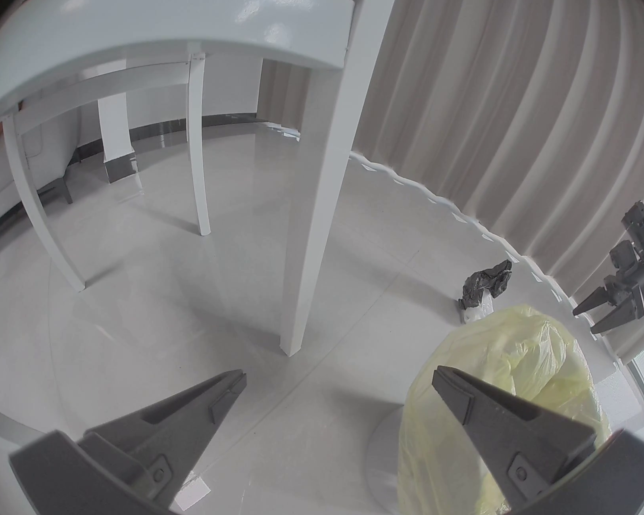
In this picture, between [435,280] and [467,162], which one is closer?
[435,280]

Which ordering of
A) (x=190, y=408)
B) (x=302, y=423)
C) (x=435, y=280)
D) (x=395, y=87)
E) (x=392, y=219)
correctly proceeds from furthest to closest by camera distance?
(x=395, y=87)
(x=392, y=219)
(x=435, y=280)
(x=302, y=423)
(x=190, y=408)

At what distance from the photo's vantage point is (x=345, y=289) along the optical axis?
0.455 metres

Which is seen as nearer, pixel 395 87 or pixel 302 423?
pixel 302 423

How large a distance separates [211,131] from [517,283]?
6.789 feet

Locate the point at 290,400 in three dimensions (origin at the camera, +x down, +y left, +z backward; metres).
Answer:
(0.217, 0.051, -0.269)

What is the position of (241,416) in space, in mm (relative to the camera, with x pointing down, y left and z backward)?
(228, 121, -236)

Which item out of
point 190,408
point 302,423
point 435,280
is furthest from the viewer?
point 435,280

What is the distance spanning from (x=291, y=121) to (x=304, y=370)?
178.0 cm

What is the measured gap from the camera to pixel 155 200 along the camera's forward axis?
0.567m

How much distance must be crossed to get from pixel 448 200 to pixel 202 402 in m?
1.319

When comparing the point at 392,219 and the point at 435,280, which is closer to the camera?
the point at 435,280

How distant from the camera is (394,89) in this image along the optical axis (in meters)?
0.925

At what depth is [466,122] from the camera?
30.99 inches

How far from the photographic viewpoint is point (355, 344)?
0.360 meters

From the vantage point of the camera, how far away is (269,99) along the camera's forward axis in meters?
1.542

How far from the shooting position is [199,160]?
0.373 meters

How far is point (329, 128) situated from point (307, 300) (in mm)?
170

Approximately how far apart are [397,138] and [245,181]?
92.9 cm

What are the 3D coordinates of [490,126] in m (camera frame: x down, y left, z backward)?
(-0.675, -0.823, -0.729)

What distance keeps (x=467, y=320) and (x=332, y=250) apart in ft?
1.279

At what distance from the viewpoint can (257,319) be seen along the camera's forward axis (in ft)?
1.178

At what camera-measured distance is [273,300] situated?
15.67 inches
